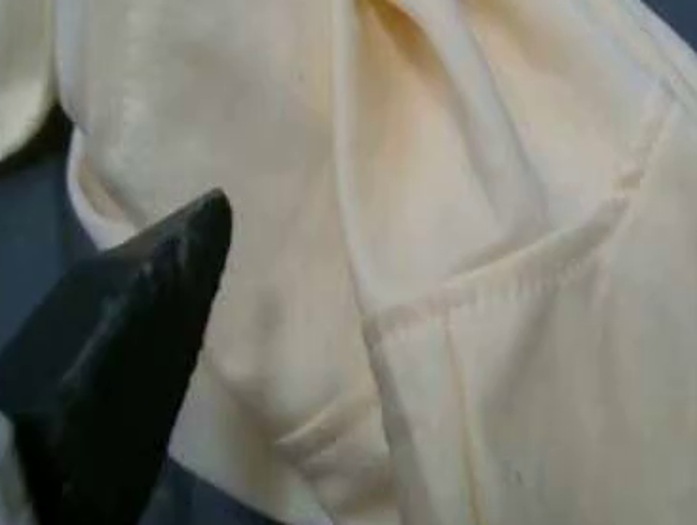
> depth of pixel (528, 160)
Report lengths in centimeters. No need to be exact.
approximately 14 centimeters
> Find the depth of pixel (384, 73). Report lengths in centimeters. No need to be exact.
approximately 16 centimeters
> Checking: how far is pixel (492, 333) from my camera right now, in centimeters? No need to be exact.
approximately 12 centimeters
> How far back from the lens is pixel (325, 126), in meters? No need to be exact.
approximately 0.16 meters
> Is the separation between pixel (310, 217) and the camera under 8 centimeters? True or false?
false
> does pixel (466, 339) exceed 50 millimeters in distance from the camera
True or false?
true
